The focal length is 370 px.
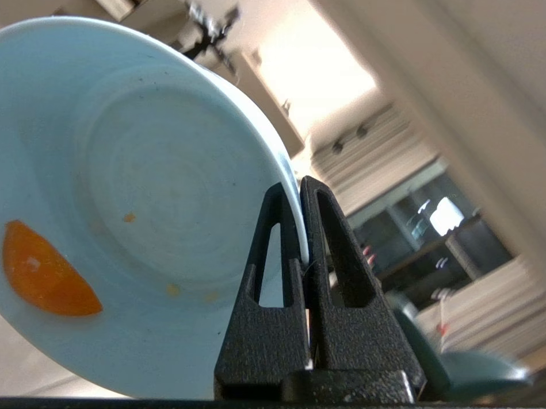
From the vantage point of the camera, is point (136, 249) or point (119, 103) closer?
point (119, 103)

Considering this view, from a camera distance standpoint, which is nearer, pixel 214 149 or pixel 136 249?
pixel 214 149

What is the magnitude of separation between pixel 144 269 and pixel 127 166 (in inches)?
1.87

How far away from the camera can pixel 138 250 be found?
16.7 centimetres

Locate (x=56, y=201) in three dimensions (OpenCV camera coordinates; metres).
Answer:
(-0.091, -0.001, 0.153)

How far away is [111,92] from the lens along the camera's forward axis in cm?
13.3

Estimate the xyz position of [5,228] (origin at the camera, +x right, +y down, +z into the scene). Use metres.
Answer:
(-0.105, 0.010, 0.143)

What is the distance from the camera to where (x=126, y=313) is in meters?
0.160

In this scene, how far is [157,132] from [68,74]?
1.40 inches

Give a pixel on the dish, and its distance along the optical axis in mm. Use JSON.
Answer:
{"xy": [117, 199], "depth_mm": 162}

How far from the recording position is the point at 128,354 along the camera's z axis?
15.1 centimetres

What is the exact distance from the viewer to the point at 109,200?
0.530 feet

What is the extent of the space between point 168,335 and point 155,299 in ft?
0.057

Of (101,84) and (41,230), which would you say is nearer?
(101,84)

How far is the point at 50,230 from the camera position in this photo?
153 millimetres

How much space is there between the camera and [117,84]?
0.130 meters

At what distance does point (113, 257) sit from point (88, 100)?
7.0 cm

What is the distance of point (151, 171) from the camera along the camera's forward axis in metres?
0.155
